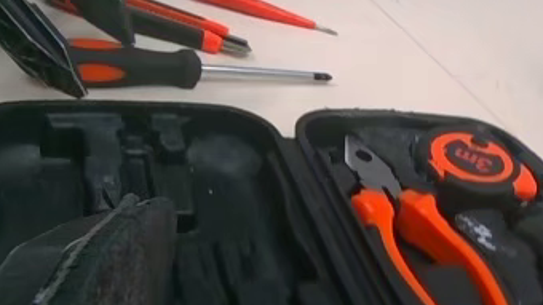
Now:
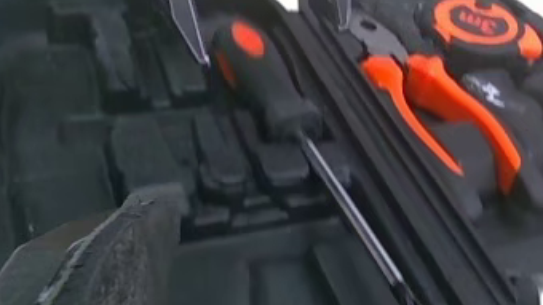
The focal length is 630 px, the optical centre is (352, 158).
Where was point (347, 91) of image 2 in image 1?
[335, 227]
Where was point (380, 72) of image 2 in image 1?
[371, 207]
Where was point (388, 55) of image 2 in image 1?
[381, 188]
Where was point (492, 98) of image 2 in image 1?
[484, 240]
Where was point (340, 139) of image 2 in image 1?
[324, 279]
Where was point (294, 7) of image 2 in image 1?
[291, 134]
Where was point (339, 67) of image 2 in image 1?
[329, 200]
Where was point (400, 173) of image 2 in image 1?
out of view
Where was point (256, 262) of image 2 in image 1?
out of view
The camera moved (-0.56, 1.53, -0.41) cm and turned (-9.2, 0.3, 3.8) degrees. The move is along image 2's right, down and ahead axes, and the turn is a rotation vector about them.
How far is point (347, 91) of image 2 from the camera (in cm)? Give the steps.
Match in image 1: (335, 227)
Lens distortion: small
With the camera's turn undone = (335, 227) rotated by (9.2, -0.3, -3.8) degrees = (333, 127)
Shift in y = 127 − 91 = 36 px
Pixels from centre = 127 − 158 = -31 px
Depth = (focal length × move down − pixels from centre × move ahead) ÷ shift = (630 × 1.53 − (-31) × (-0.41)) ÷ 36 = (963.9 − 12.71) ÷ 36 = 951.19 ÷ 36 = 26.4 cm
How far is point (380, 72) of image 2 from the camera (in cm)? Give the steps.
Match in image 1: (371, 207)
Lens distortion: small
With the camera's turn undone = (371, 207) rotated by (9.2, -0.3, -3.8) degrees = (368, 104)
Shift in y = 104 − 72 = 32 px
Pixels from centre = 104 − 158 = -54 px
Depth = (focal length × move down − pixels from centre × move ahead) ÷ shift = (630 × 1.53 − (-54) × (-0.41)) ÷ 32 = (963.9 − 22.14) ÷ 32 = 941.76 ÷ 32 = 29.4 cm
